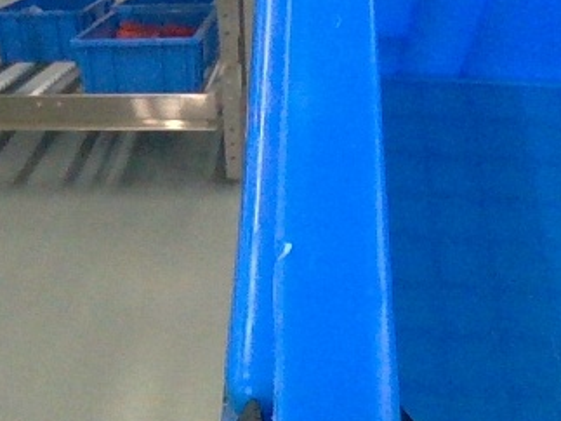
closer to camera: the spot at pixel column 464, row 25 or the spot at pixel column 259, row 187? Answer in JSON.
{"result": "spot at pixel column 259, row 187"}
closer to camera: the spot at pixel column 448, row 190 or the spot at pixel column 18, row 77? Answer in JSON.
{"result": "spot at pixel column 448, row 190"}
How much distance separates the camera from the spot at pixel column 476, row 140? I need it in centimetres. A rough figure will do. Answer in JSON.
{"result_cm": 31}
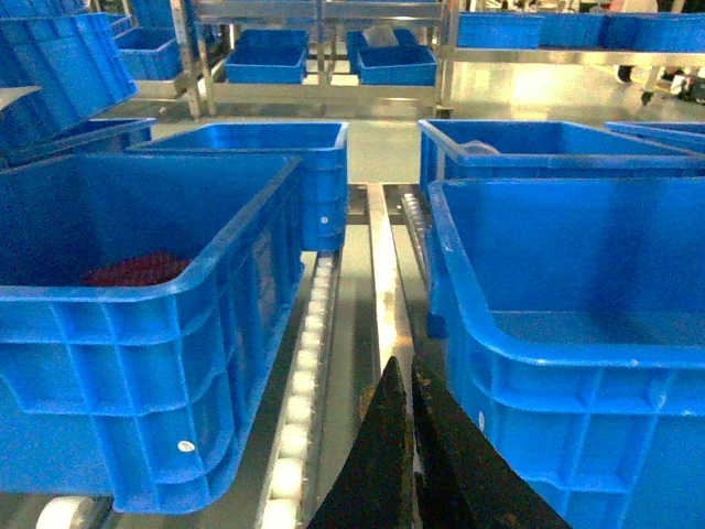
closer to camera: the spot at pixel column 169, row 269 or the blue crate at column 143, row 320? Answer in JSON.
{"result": "blue crate at column 143, row 320"}
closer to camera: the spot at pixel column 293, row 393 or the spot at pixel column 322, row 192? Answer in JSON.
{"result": "spot at pixel column 293, row 393"}
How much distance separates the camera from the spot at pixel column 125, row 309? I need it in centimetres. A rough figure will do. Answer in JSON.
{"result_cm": 22}
